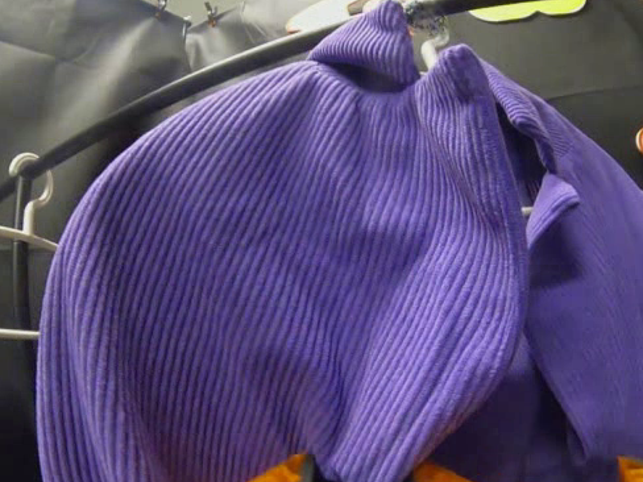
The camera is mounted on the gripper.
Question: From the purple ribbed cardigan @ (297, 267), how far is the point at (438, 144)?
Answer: Around 6.4 cm, point to point.

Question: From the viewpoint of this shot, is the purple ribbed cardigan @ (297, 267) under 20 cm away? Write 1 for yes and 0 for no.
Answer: 1

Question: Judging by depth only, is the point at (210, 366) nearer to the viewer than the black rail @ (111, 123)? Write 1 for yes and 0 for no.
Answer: 1

